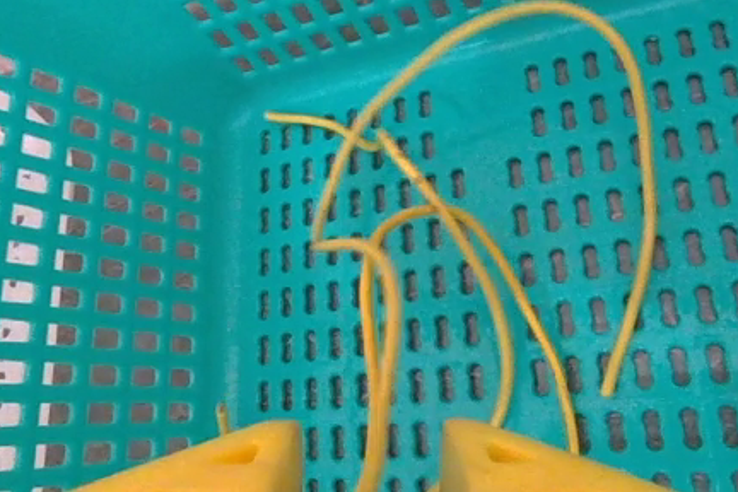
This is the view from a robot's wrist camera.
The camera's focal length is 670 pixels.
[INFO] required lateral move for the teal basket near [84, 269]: Left
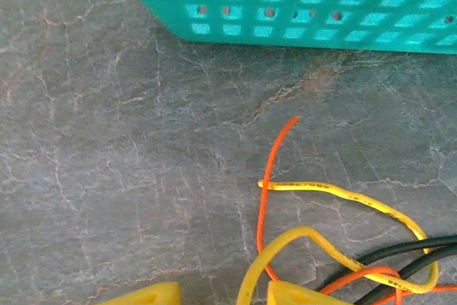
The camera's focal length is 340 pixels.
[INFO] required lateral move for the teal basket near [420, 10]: Right
